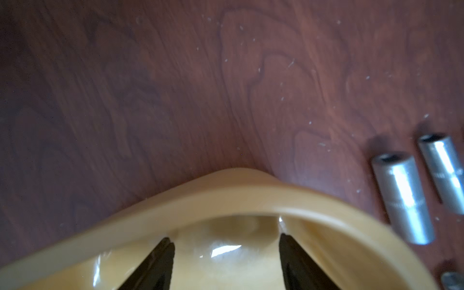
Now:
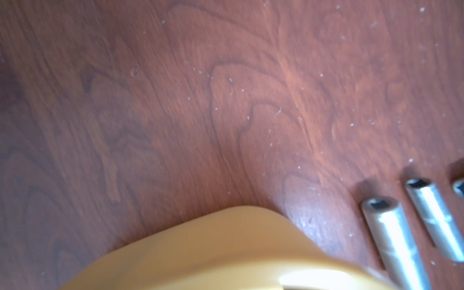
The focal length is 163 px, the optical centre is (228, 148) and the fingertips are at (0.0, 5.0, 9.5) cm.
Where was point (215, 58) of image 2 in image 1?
[226, 3]
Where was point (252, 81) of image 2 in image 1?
[264, 29]
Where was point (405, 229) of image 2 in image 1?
[414, 180]
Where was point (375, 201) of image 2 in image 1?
[386, 156]
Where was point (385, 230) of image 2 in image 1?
[394, 181]
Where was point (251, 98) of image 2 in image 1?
[263, 48]
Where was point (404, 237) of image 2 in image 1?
[412, 188]
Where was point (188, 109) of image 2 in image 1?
[196, 61]
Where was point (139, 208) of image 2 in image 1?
[150, 163]
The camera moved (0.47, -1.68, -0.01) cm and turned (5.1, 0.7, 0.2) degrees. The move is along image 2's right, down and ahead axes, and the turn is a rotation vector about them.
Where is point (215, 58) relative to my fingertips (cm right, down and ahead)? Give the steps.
In image 1: (226, 3)
Lens distortion: small, but non-square pixels can throw off triangulation
Depth ~ 9.7 cm
Right of the camera ~ -0.8 cm
Down from the camera ~ -5.0 cm
Offset = (right, down, depth) - fingertips = (-0.8, -5.0, 9.7) - (0.0, 5.0, 9.5) = (-0.8, -10.0, 0.2) cm
If I closed now, would that point be between the fingertips? no
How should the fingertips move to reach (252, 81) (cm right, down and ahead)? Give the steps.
In image 1: (264, 29)
Lens distortion: small, but non-square pixels can throw off triangulation
Depth ~ 9.8 cm
Right of the camera ~ 1.4 cm
Down from the camera ~ -3.8 cm
Offset = (right, down, depth) - fingertips = (1.4, -3.8, 9.8) - (0.0, 5.0, 9.5) = (1.4, -8.8, 0.3) cm
If I closed now, would that point be between the fingertips? no
